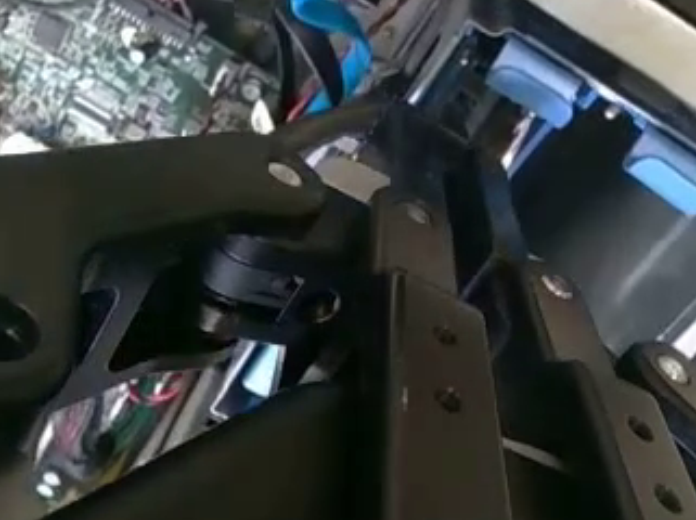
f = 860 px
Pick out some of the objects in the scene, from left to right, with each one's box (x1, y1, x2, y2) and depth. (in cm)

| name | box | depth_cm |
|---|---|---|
| black power cable | [273, 11, 345, 108] | 20.3 |
| black power cable | [273, 13, 297, 126] | 27.5 |
| blue plastic latch | [486, 39, 581, 128] | 15.4 |

